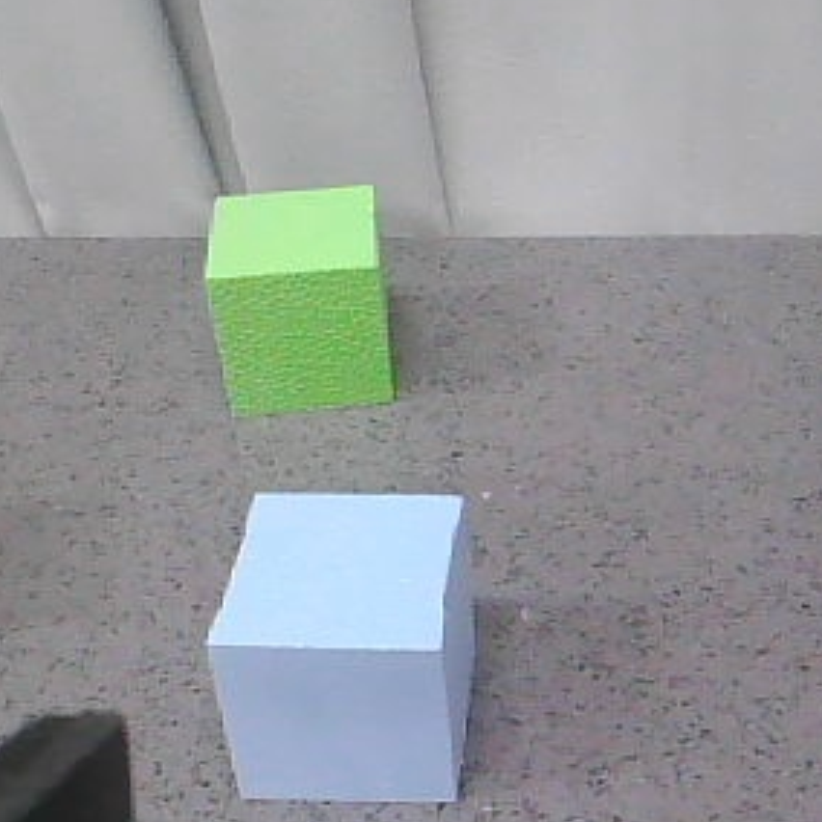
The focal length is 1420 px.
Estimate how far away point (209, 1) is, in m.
0.563
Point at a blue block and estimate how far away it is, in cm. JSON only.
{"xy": [342, 635], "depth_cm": 35.5}
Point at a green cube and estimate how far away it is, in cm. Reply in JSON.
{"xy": [290, 264], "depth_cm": 50.2}
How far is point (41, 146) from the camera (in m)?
0.618
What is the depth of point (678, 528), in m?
0.477
